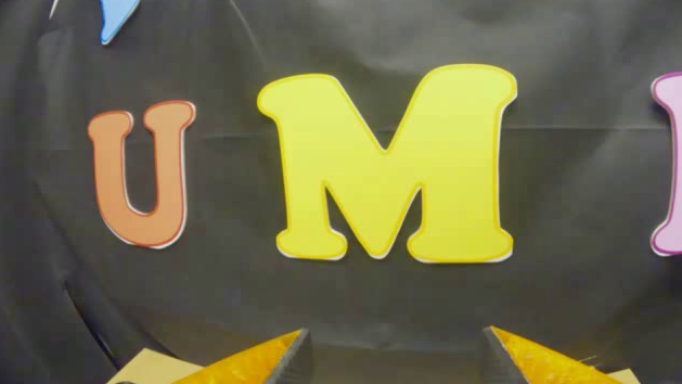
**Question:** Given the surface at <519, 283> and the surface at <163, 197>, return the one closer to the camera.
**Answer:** surface at <519, 283>

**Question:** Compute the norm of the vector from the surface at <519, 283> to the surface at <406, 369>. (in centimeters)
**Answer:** 24.9

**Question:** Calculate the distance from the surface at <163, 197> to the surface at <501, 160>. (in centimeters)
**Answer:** 54.8

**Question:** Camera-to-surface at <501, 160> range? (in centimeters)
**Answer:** 39.5

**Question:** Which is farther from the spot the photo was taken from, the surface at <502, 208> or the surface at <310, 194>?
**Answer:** surface at <310, 194>

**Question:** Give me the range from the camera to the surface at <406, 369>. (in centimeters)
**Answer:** 49.2

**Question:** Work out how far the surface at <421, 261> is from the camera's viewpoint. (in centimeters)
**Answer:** 45.2

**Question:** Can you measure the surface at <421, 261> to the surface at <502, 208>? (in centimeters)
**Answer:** 13.7

